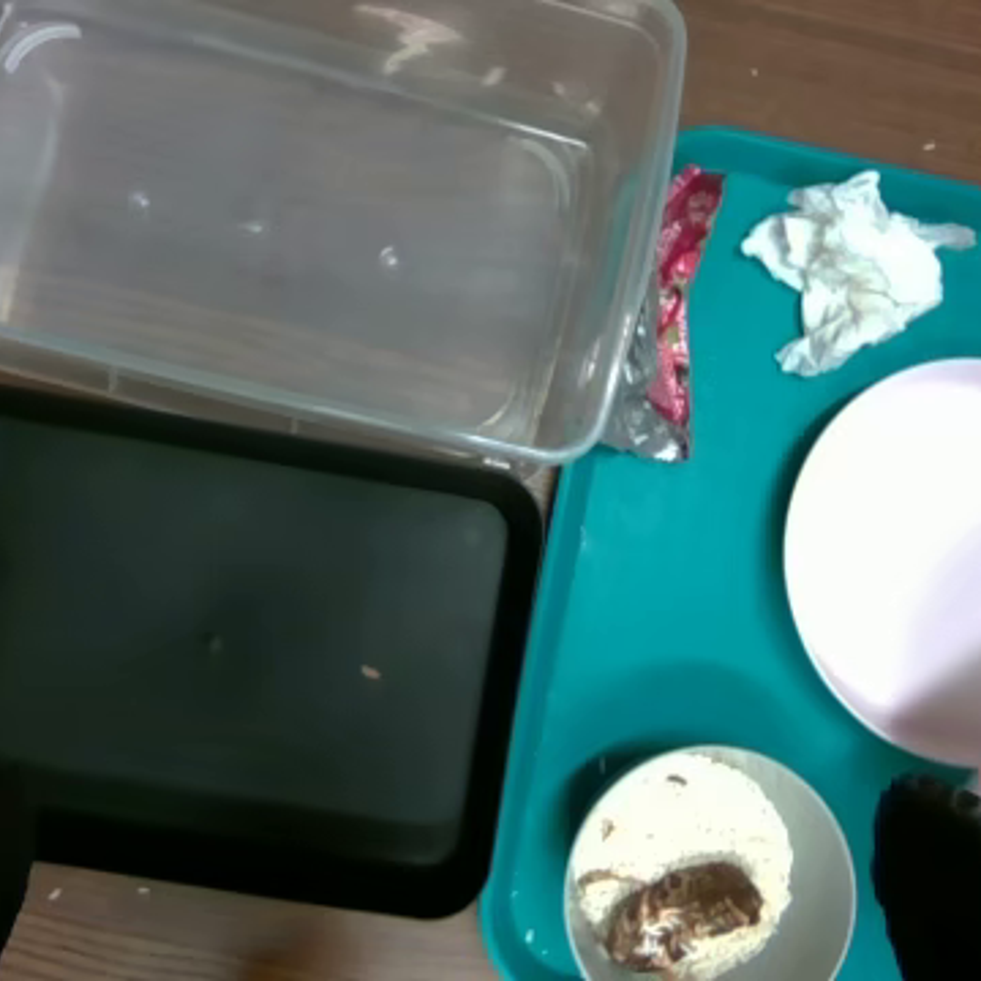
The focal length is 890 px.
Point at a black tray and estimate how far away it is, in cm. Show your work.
Pixel: (192, 611)
Edge pixels: (144, 872), (223, 426)
Apparent size = sqrt((223 - 144)**2 + (872 - 426)**2) = 453 px
Actual size ~ 19.8 cm
Distance = focal length * actual size / apparent size = 890 * 19.8 / 453 = 38.9 cm
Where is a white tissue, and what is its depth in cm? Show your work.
Pixel: (846, 249)
Edge pixels: (815, 186), (895, 332)
Apparent size = sqrt((895 - 815)**2 + (332 - 186)**2) = 166 px
Actual size ~ 7.7 cm
Distance = focal length * actual size / apparent size = 890 * 7.7 / 166 = 41.3 cm
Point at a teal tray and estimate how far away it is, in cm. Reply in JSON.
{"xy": [668, 666], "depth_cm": 41.1}
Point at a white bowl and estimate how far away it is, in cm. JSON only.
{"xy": [816, 876], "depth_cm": 38.0}
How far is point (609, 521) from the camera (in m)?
0.41
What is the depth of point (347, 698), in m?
0.40
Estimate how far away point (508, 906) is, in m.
0.39
